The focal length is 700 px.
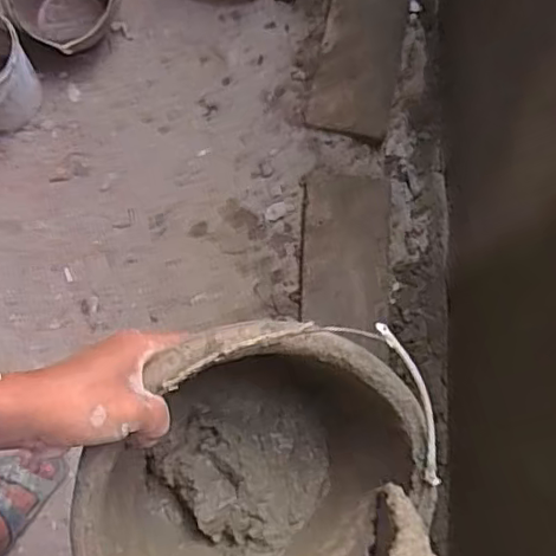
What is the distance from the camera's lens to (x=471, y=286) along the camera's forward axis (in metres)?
1.298

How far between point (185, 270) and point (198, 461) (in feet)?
2.712

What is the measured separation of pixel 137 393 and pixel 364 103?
47.26 inches

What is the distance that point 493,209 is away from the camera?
129.6 centimetres

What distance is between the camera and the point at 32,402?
38.4 cm

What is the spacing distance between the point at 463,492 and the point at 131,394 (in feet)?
2.866

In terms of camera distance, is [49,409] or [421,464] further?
[421,464]

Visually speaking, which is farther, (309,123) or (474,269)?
(309,123)

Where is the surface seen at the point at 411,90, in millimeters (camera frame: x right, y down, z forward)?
(278, -404, 1537)

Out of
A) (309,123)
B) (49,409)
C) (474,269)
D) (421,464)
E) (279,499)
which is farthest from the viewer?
(309,123)

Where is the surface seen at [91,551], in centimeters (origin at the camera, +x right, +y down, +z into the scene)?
(-12.5, 18.1, 45.1)

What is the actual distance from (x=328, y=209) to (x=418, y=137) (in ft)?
0.943

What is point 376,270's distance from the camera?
1405mm

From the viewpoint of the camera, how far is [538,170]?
1.171 metres

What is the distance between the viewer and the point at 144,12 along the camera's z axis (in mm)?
1487

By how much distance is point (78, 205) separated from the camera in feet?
4.475

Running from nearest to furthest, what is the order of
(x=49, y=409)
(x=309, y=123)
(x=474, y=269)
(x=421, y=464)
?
(x=49, y=409)
(x=421, y=464)
(x=474, y=269)
(x=309, y=123)

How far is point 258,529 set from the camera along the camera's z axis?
1.868ft

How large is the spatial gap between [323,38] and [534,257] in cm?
67.1

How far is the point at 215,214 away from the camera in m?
1.396

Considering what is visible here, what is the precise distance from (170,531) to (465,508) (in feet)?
2.259

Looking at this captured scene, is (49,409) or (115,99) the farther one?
(115,99)

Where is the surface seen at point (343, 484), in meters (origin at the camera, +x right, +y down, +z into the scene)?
(0.052, 0.173, 0.595)
